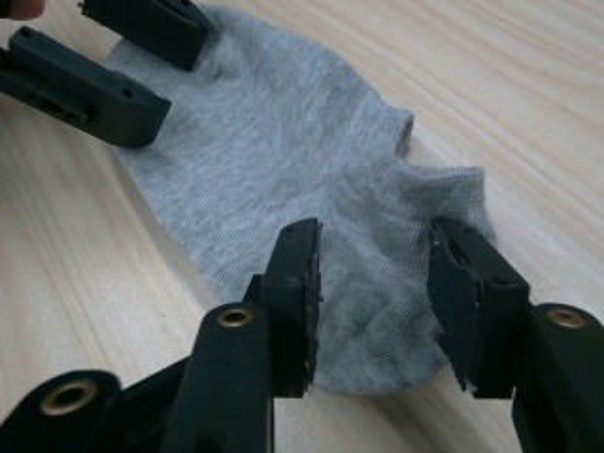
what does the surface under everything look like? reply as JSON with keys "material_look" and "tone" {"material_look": "wood grain", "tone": "light"}
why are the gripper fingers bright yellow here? They aren't yellow, the gripper fingers are black.
closest to cam between the surface at 531,421 and the sock located at 259,150? The surface at 531,421.
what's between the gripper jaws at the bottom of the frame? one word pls Sock
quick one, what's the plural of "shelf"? Shelves
how far the sock located at 259,150 from the surface at 506,29 0.113m.
